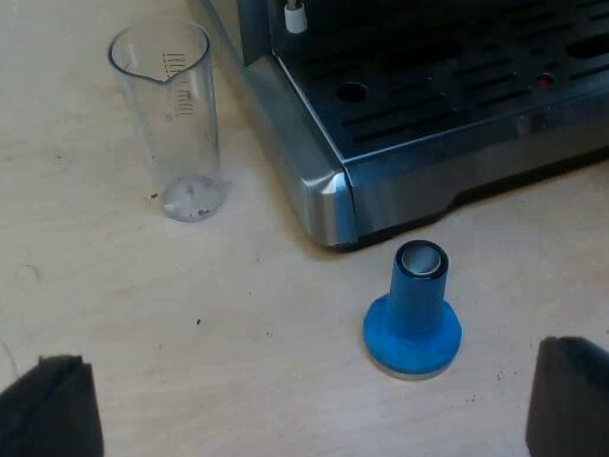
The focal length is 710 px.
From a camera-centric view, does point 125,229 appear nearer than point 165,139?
No

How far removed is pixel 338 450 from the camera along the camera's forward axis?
342 millimetres

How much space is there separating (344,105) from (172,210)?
122 millimetres

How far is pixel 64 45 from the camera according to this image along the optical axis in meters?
0.571

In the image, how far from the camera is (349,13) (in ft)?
1.516

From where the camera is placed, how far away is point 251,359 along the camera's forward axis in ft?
1.233

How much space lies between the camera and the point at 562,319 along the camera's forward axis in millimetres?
388

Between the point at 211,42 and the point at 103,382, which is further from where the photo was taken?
the point at 211,42

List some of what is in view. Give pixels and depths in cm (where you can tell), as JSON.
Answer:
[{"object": "clear measuring glass", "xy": [173, 119]}, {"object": "wooden tabletop", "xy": [25, 270], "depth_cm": 42.0}, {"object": "blue tamper", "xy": [412, 315], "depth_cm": 34.1}]

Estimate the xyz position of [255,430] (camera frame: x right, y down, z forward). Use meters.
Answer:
(-0.024, 0.099, 0.349)

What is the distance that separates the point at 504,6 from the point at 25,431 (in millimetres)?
465

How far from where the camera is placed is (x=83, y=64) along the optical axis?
553mm

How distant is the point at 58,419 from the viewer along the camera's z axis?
10.0cm

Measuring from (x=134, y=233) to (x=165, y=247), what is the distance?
0.023 metres

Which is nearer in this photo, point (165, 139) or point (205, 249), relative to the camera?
point (165, 139)

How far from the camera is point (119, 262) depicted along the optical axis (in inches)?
16.63

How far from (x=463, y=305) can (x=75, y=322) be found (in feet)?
0.704

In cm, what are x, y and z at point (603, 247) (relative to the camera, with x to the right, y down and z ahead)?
(17.3, 1.1, 42.0)
